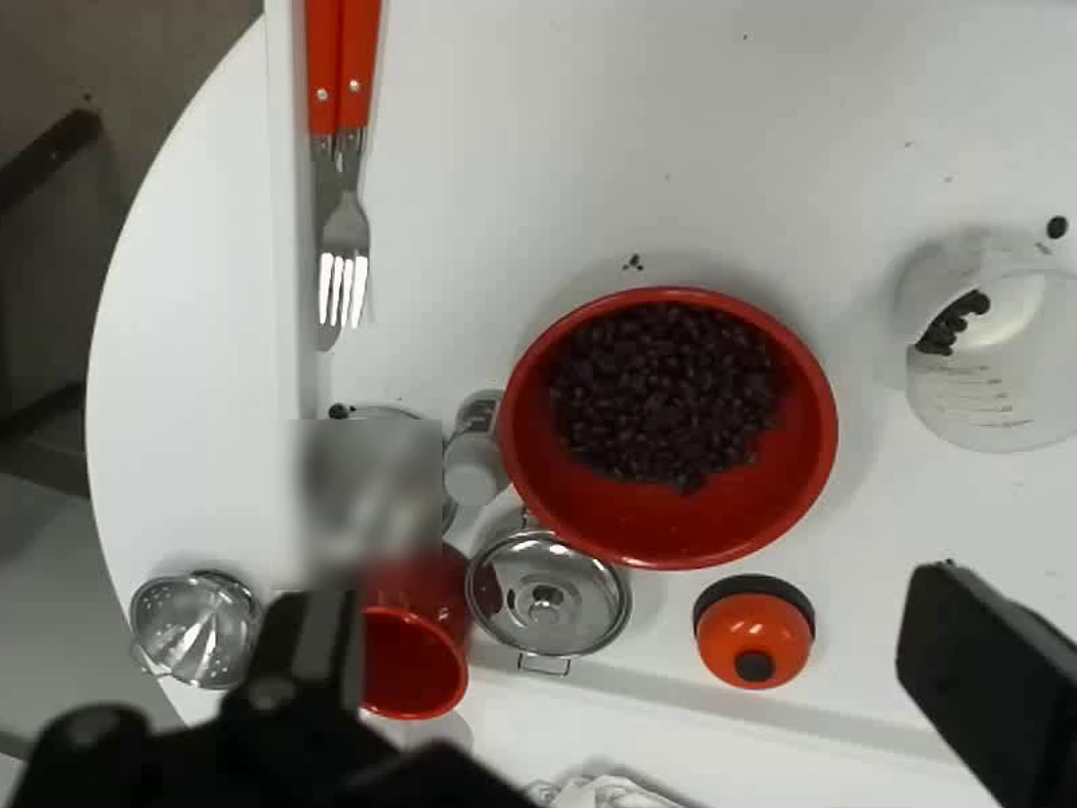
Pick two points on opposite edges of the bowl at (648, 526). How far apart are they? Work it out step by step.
Actual size ≈ 16.9 cm
Edge pixels: (498, 428), (836, 428)
Size in pixels = 836 - 498 = 338 px
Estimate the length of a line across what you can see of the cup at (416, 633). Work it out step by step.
Actual size ≈ 10.6 cm
Edge pixels: (415, 718), (417, 553)
Size in pixels = √((417 - 415)² + (718 - 553)²) = 165 px
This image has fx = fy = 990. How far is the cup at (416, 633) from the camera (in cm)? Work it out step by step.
Distance = focal length · actual size / size in pixels = 990 · 10.6 / 165 = 63.6 cm
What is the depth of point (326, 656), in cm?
12.4
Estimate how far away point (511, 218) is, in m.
0.519
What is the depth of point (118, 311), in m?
0.613
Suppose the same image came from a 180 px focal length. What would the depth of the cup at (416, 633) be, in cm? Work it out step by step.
Distance = focal length · actual size / size in pixels = 180 · 10.6 / 165 = 11.6 cm
